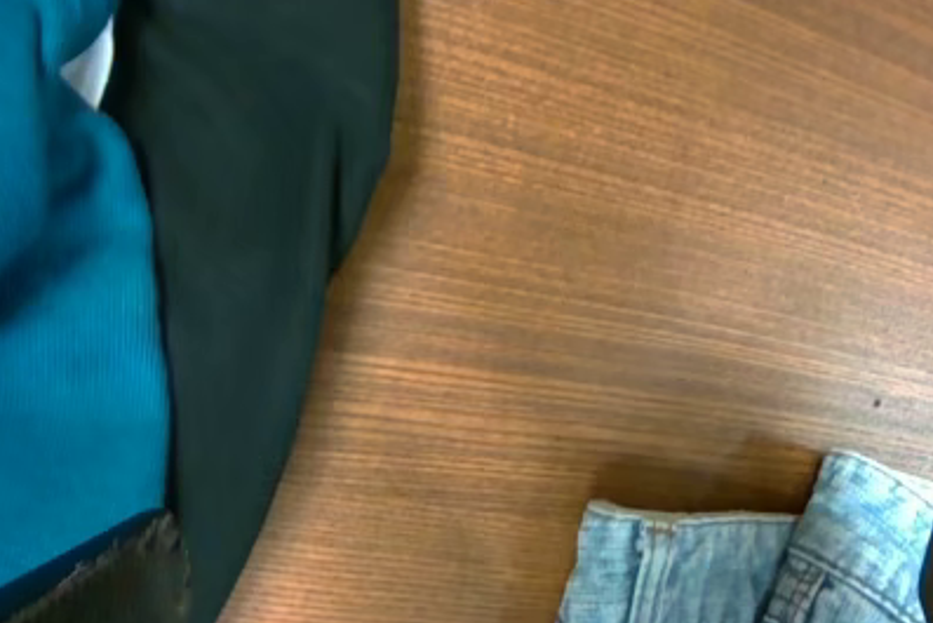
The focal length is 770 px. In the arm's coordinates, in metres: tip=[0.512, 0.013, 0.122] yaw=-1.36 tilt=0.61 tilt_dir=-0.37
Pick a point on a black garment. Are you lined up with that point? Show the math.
Black garment: at (254, 85)
Going straight down, the gripper lands at: (391, 415)
Offset right in the image ≈ -0.038 m
Offset up in the image ≈ 0.083 m
Image right, in the arm's axes = (cos(yaw), sin(yaw)) = (cos(-1.36), sin(-1.36)) = (0.209, -0.978)
Image up, in the arm's axes = (-sin(yaw), cos(yaw)) = (0.978, 0.209)
Move = offset right · image right + offset up · image up = -0.038 · (0.209, -0.978) + 0.083 · (0.978, 0.209) = (0.073, 0.055) m
Target = tip + move = (0.512, 0.013) + (0.073, 0.055) = (0.585, 0.068) m
Distance to move = √(0.073² + 0.055²) = 0.091 m
Lined up (within 0.02 m)? 0.091 ≥ 0.02, so no
